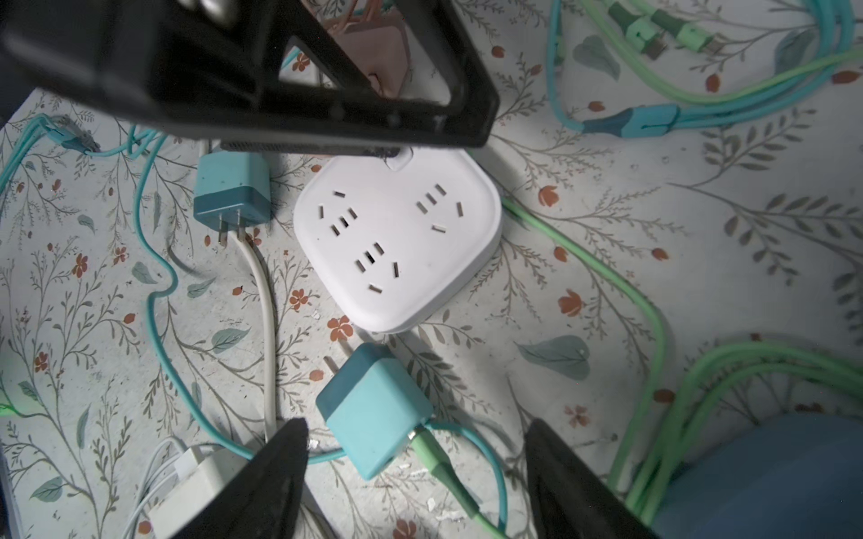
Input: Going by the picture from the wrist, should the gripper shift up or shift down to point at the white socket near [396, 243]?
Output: up
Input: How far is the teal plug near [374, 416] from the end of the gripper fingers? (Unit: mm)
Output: about 52 mm
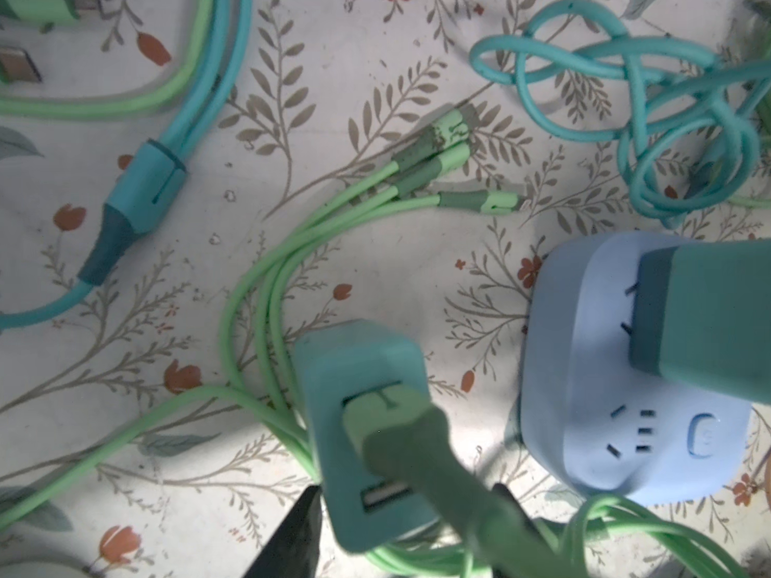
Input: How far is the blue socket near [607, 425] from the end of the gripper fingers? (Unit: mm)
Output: about 82 mm
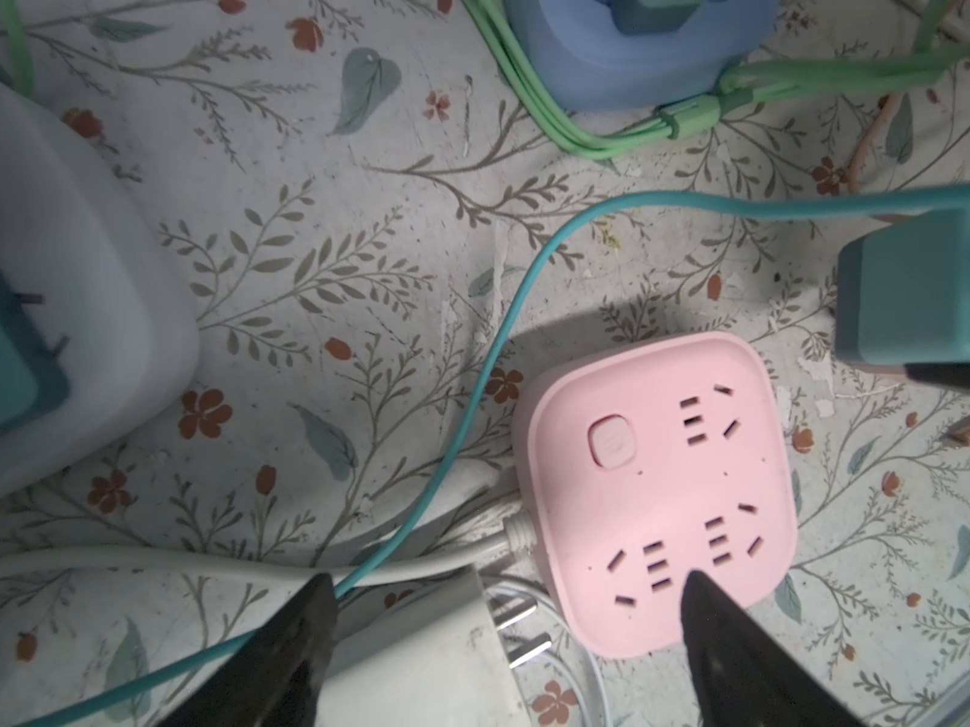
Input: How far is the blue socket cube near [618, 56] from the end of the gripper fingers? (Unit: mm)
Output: about 159 mm
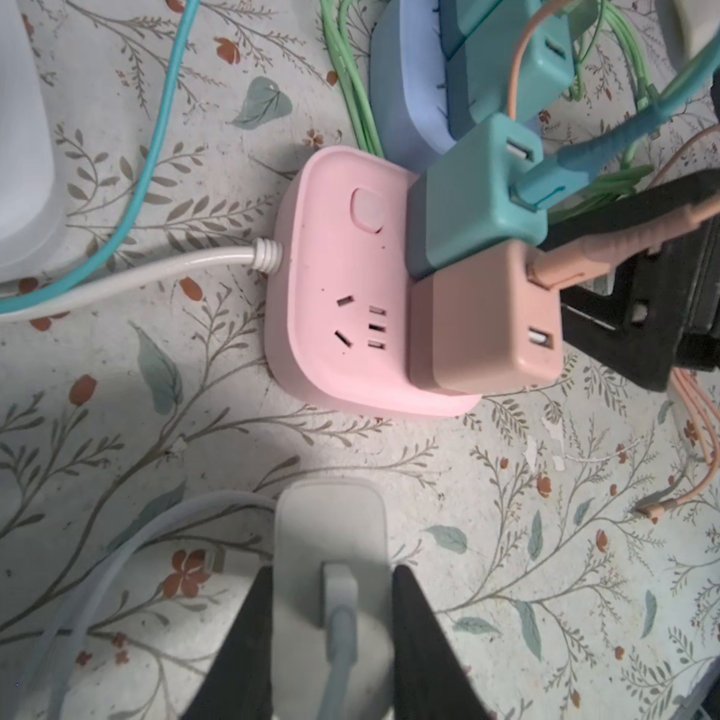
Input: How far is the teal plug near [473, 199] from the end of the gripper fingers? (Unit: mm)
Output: about 118 mm
